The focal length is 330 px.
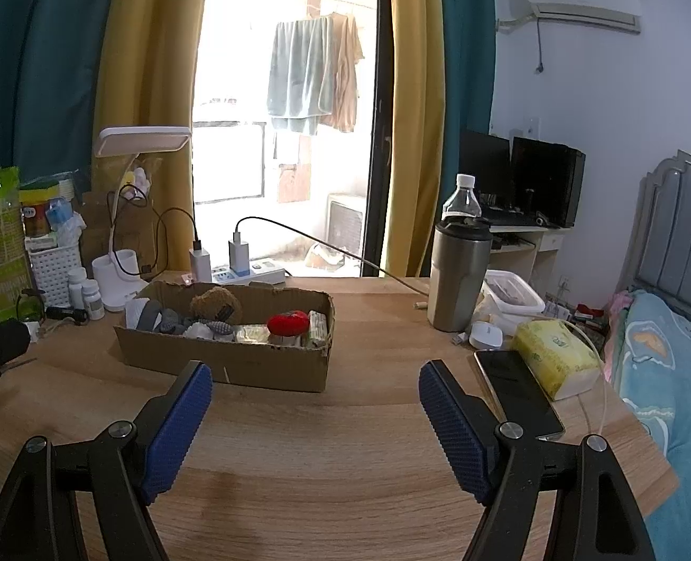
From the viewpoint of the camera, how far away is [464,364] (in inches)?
16.38

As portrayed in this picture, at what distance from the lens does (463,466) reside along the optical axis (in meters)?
0.074

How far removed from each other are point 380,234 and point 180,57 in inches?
44.34

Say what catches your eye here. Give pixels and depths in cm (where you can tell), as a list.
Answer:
- steel tumbler [458,278]: 44.7 cm
- brown plush bear [215,302]: 39.2 cm
- wooden table [320,458]: 27.3 cm
- low cardboard box [235,360]: 32.6 cm
- bed [679,405]
- power strip [255,273]

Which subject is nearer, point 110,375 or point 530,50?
point 110,375

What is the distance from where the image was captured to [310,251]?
7.760 ft

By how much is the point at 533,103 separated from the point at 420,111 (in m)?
1.327

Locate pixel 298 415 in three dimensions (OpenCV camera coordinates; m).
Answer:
(-0.047, 0.144, 0.321)

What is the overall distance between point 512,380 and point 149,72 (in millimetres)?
890

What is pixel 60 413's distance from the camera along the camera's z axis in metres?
0.240

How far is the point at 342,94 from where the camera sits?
1.613 meters

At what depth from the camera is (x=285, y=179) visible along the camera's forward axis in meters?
1.959

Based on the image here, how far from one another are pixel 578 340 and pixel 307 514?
405 mm

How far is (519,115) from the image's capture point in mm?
1721

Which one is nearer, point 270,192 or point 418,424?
point 418,424

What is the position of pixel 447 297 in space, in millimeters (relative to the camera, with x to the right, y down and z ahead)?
(151, 26, 467)

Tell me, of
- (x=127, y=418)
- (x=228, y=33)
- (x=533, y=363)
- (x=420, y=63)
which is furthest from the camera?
(x=228, y=33)

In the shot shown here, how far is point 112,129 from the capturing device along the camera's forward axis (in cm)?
28.6
